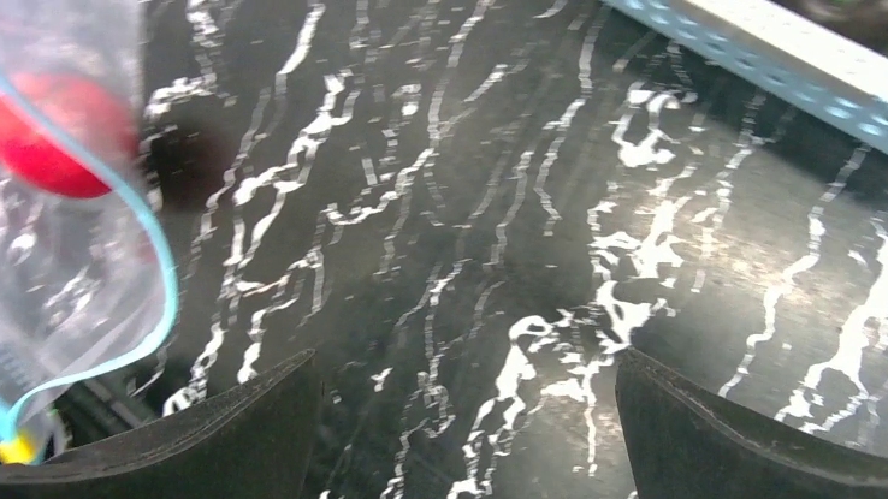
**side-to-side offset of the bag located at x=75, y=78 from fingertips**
left by 27.5cm

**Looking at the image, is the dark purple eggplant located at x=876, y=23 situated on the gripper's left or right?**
right

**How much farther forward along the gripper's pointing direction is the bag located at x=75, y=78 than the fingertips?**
27.0cm

